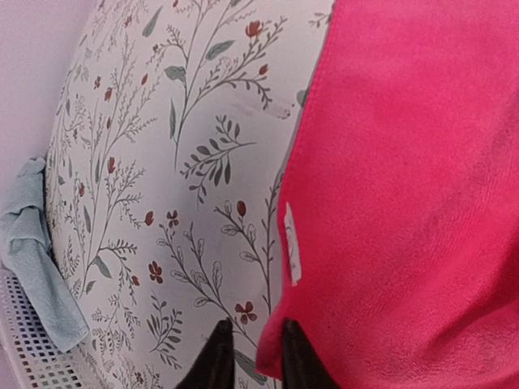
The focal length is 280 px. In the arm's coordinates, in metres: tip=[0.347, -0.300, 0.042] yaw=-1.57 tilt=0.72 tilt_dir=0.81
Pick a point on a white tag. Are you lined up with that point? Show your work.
White tag: pixel (294, 257)
Going straight down, the gripper lands at: (258, 330)
Offset right in the picture ≈ -0.002 m
Offset up in the picture ≈ 0.022 m
Picture right, in the arm's axes = (cos(yaw), sin(yaw)) = (cos(-1.57), sin(-1.57)) = (0.001, -1.000)
Picture up, in the arm's axes = (-sin(yaw), cos(yaw)) = (1.000, 0.001)
Move = offset right * picture right + offset up * picture up = -0.002 * (0.001, -1.000) + 0.022 * (1.000, 0.001) = (0.022, 0.002) m
Target = tip + move = (0.347, -0.300) + (0.022, 0.002) = (0.369, -0.298) m
Length of the move = sqrt(0.022^2 + 0.002^2) = 0.022 m
Lined up (within 0.02 m)? 0.022 >= 0.02, so no
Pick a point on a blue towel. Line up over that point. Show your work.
Blue towel: pixel (24, 231)
Going straight down, the gripper lands at: (258, 330)
Offset right in the picture ≈ -0.359 m
Offset up in the picture ≈ 0.003 m
Picture right, in the arm's axes = (cos(yaw), sin(yaw)) = (cos(-1.57), sin(-1.57)) = (0.001, -1.000)
Picture up, in the arm's axes = (-sin(yaw), cos(yaw)) = (1.000, 0.001)
Move = offset right * picture right + offset up * picture up = -0.359 * (0.001, -1.000) + 0.003 * (1.000, 0.001) = (0.003, 0.359) m
Target = tip + move = (0.347, -0.300) + (0.003, 0.359) = (0.350, 0.059) m
Length of the move = sqrt(0.003^2 + 0.359^2) = 0.359 m
Already lined up (within 0.02 m)? 0.359 >= 0.02, so no
